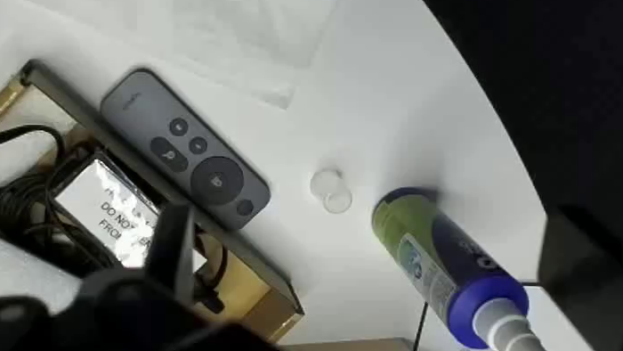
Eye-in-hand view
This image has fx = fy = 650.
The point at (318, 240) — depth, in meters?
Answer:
Its depth is about 0.518 m.
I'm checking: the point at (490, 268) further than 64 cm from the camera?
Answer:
No.
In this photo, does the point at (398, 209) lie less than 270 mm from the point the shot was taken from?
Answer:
No.
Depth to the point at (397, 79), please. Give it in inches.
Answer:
Somewhere near 19.1 in.
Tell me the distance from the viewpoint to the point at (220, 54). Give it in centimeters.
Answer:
The camera is 44.1 cm from the point at (220, 54).
